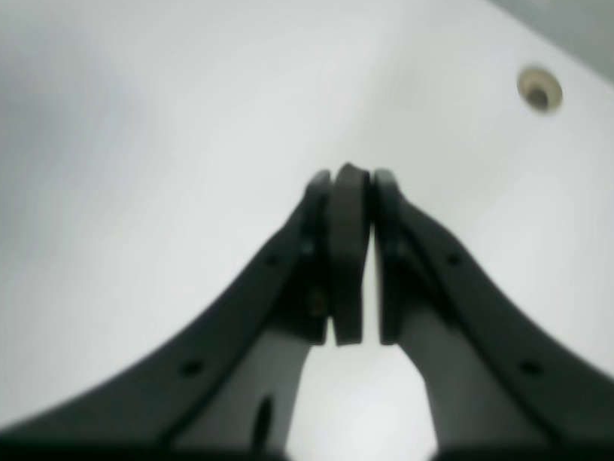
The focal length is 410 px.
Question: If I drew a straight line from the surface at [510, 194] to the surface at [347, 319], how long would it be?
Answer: 14.9 in.

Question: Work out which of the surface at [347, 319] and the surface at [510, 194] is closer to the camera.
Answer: The surface at [347, 319].

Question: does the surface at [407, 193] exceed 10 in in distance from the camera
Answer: Yes.

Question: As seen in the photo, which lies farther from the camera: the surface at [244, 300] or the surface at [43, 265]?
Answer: The surface at [43, 265].

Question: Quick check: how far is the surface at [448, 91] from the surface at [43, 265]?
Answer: 15.0 in.

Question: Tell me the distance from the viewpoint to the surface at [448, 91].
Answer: 16.2 in.

